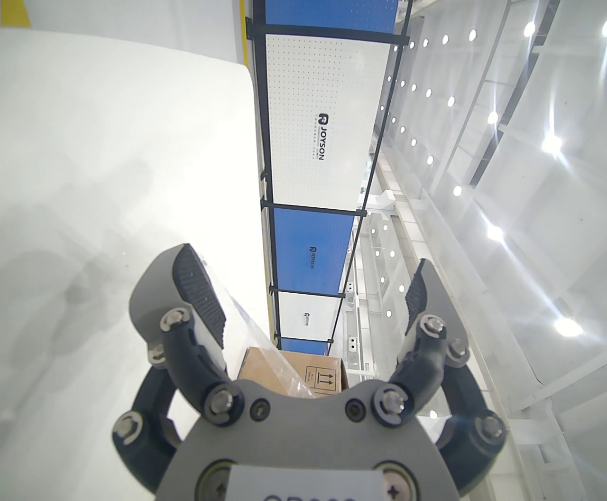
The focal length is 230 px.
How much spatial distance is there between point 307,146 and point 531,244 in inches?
308.27

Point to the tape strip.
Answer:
[255, 328]

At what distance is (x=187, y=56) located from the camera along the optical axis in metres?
0.149

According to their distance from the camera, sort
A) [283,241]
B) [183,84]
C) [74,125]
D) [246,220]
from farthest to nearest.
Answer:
[283,241], [246,220], [183,84], [74,125]

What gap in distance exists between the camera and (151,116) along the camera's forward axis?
0.417ft

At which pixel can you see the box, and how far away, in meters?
(259, 368), 0.358 meters

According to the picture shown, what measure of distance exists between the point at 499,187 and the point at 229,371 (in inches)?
381.39

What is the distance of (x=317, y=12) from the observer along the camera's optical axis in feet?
4.815

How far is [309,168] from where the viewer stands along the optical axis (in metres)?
2.254

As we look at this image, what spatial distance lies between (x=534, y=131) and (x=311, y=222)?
23.699 ft

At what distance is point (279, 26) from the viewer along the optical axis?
1545 mm

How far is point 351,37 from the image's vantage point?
5.078ft

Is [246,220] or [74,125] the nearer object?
[74,125]

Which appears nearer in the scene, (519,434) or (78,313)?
(78,313)

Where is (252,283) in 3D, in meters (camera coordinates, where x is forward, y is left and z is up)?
(0.377, 0.094, -0.056)

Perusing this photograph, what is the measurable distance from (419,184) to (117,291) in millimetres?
12510

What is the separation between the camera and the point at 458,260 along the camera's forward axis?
8550mm

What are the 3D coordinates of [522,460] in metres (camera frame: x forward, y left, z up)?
(5.171, -5.691, -5.649)

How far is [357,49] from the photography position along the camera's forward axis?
5.220ft
